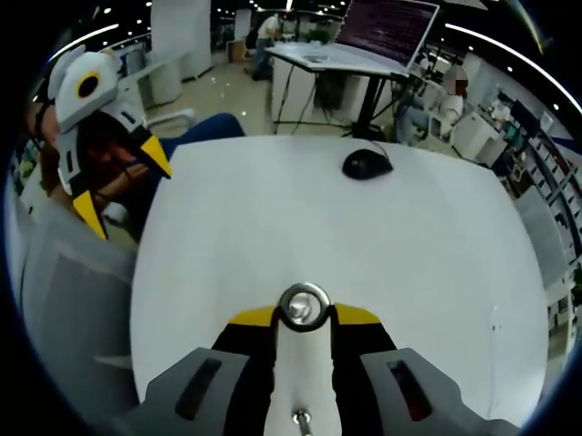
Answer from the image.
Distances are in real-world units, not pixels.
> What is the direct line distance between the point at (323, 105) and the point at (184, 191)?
A string stretched from the point at (323, 105) to the point at (184, 191) would measure 2.268 m.
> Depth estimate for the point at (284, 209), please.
Measured from the camera, the point at (284, 209) is 0.277 m away.
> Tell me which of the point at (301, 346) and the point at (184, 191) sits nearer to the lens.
Comparing the point at (301, 346) and the point at (184, 191), the smaller distance from the camera belongs to the point at (301, 346).
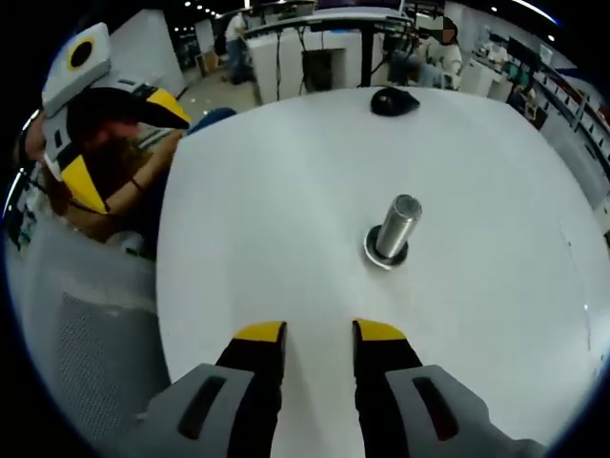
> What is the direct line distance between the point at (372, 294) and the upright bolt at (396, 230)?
A string stretched from the point at (372, 294) to the upright bolt at (396, 230) would measure 0.058 m.
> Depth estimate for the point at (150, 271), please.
Measured from the camera, the point at (150, 271) is 0.189 m away.
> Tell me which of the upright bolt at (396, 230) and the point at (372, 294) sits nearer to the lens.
Comparing the upright bolt at (396, 230) and the point at (372, 294), the smaller distance from the camera belongs to the upright bolt at (396, 230).
